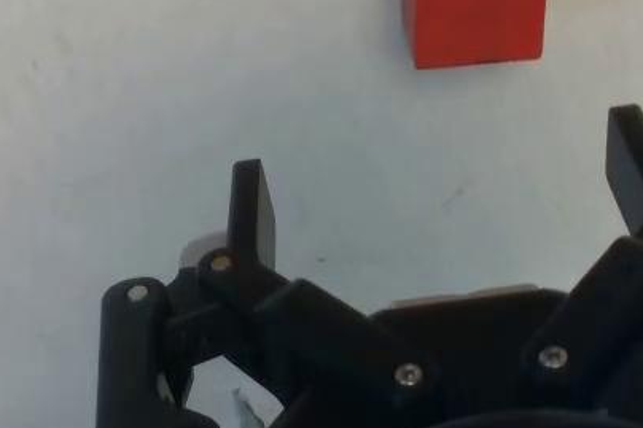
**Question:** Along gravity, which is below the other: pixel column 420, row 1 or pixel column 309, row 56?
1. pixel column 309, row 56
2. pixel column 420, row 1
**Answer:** 1

